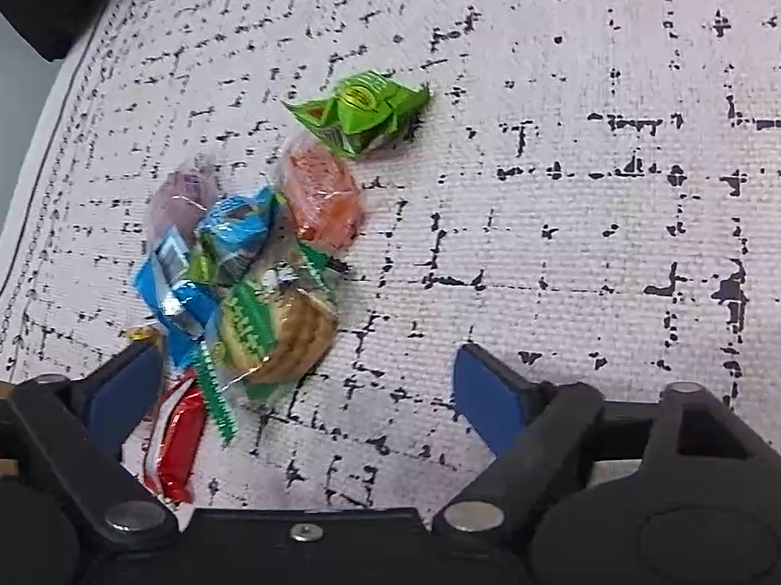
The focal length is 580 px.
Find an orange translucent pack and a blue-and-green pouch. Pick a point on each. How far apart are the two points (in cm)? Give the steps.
Orange translucent pack: at (323, 197), depth ≈ 23.5 cm
Blue-and-green pouch: at (234, 232), depth ≈ 24.8 cm
Gap across the image ≈ 4.1 cm
Depth gap = 24.8 - 23.5 = 1.3 cm
Straight-line distance = √(gap across the image² + depth gap²) = √(4.1² + 1.3²) = 4.3 cm
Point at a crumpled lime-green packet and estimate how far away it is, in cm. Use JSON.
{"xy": [360, 109], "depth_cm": 22.5}
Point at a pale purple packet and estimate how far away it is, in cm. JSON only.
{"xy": [186, 197], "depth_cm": 30.1}
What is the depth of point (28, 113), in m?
1.49
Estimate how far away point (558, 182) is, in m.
0.18
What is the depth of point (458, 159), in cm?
21.3
